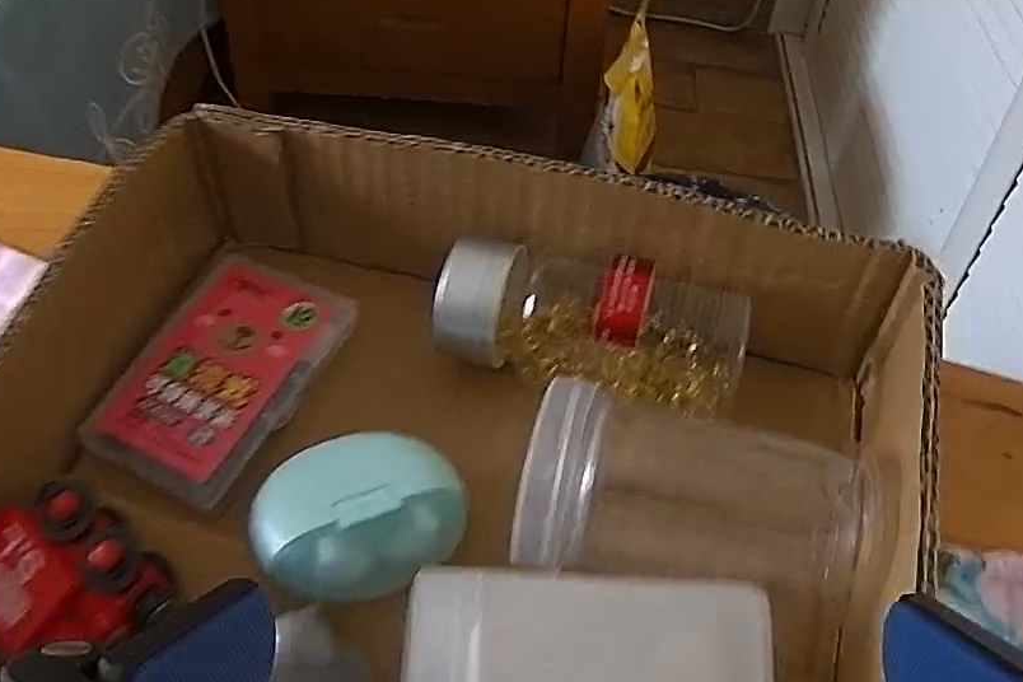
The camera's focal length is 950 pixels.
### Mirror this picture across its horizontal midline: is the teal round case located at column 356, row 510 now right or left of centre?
left

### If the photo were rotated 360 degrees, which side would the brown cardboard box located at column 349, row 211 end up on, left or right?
left

